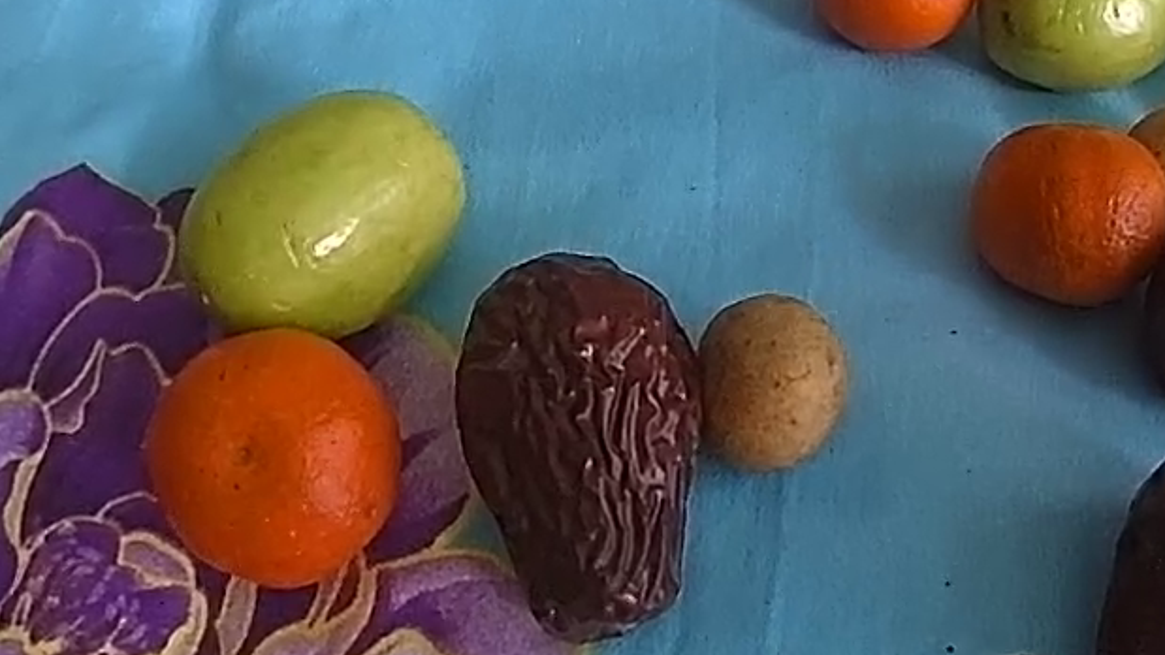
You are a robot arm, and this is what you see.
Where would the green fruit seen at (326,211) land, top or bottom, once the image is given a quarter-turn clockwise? Top
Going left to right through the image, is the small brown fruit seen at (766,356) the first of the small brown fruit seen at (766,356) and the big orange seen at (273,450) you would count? No
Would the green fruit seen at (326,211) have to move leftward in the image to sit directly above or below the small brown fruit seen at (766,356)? No
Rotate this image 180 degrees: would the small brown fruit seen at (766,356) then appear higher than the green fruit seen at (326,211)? Yes
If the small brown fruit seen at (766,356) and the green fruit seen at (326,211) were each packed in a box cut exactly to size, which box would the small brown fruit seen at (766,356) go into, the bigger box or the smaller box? The smaller box
